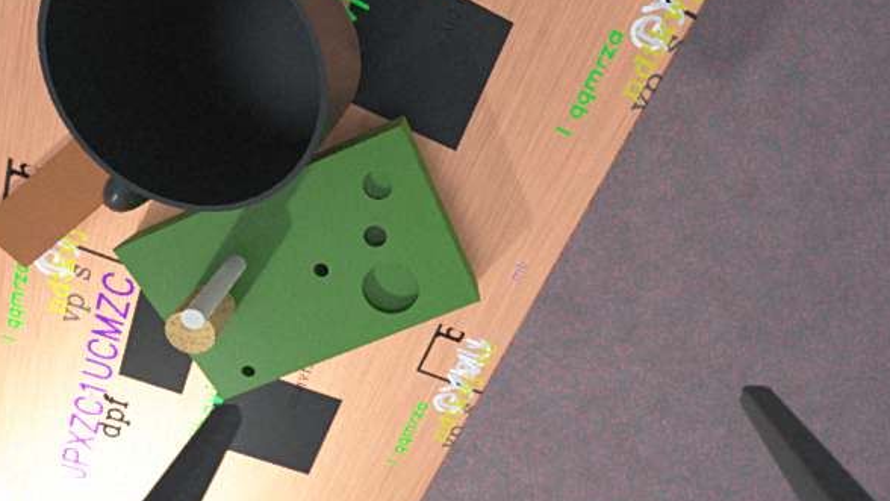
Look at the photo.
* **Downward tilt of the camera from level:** 69 deg
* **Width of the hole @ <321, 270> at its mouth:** 0.7 cm
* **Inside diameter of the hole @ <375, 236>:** 1.1 cm
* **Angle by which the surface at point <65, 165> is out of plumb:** 90 deg
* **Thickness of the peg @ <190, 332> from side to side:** 2.2 cm
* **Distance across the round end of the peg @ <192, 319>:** 0.9 cm
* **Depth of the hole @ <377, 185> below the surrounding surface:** 0.3 cm
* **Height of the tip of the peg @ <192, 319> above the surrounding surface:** 5.7 cm
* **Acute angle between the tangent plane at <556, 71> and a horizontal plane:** 0 deg
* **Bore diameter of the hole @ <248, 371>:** 0.7 cm
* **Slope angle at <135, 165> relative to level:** 90 deg
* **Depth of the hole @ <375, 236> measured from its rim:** 0.7 cm
